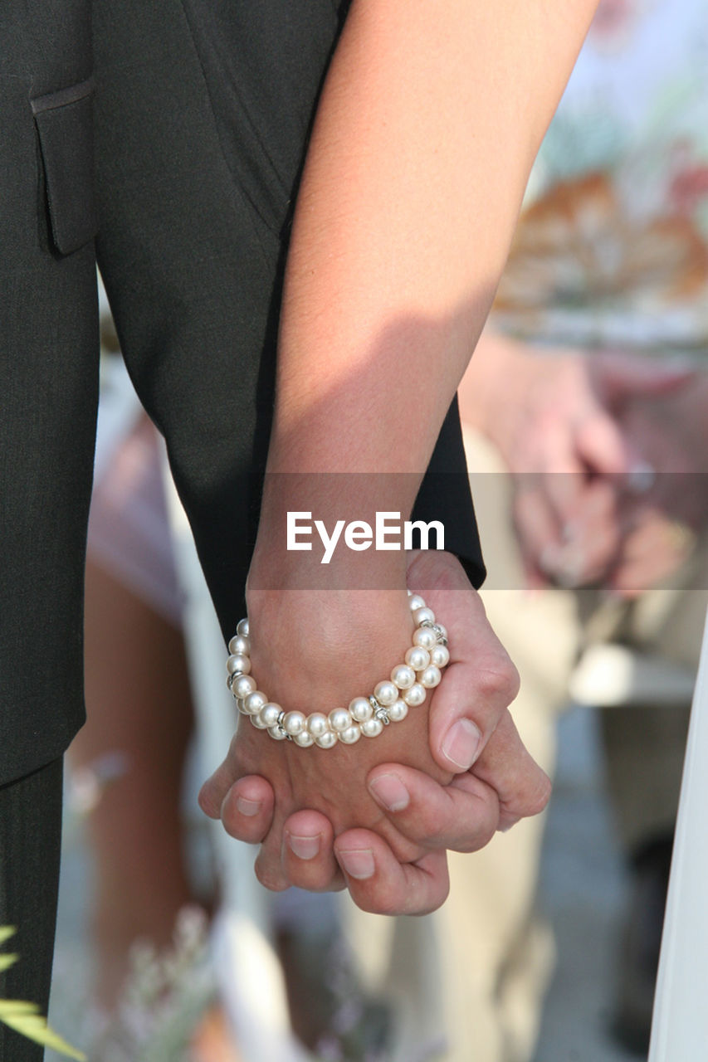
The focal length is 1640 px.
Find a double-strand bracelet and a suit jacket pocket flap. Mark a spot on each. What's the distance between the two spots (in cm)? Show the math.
Double-strand bracelet: pixel (360, 708), depth ~ 53.1 cm
Suit jacket pocket flap: pixel (68, 163), depth ~ 51.8 cm
Offset across the image ~ 19.6 cm
Depth offset = 53.1 - 51.8 = 1.3 cm
Total distance = sqrt(offset across the image**2 + depth offset**2) = sqrt(19.6**2 + 1.3**2) = 19.6 cm
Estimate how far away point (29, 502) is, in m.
0.525
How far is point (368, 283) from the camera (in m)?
0.527
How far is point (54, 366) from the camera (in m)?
0.526
